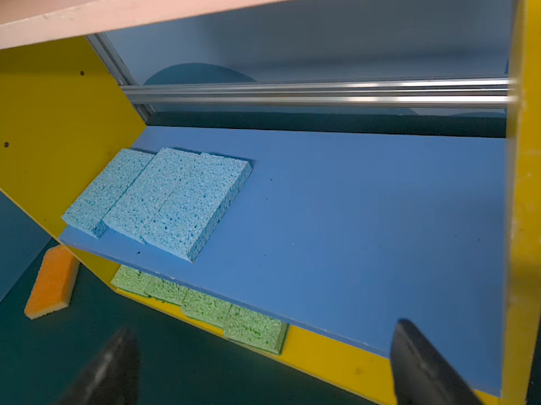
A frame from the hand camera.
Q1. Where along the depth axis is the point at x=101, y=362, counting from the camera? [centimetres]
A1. Approx. 8.3 centimetres

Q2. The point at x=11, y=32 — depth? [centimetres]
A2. Approx. 16.9 centimetres

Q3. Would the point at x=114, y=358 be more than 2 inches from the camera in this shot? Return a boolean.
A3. True

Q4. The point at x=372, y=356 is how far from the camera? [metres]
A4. Approx. 0.421 metres

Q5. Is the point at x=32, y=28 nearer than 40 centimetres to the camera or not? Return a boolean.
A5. True

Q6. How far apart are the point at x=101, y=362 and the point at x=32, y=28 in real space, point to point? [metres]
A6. Approx. 0.150 metres

